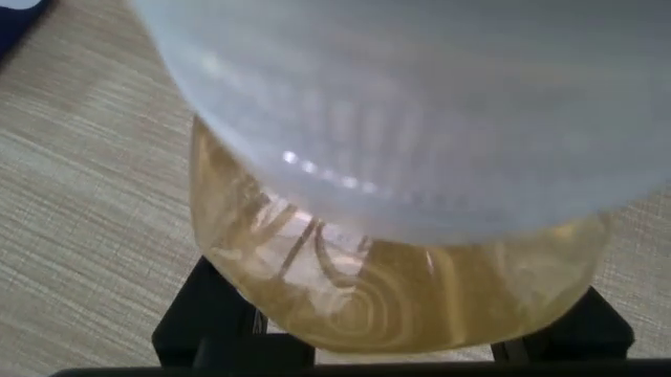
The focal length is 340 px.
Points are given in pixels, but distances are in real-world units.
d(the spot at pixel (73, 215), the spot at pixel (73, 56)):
12cm.
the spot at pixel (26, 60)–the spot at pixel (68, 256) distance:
15cm.
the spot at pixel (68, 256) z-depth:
19cm.
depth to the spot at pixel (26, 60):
24cm.
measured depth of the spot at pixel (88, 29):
24cm.
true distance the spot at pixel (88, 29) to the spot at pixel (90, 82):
5cm.
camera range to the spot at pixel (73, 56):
24cm.
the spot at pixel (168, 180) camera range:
20cm.
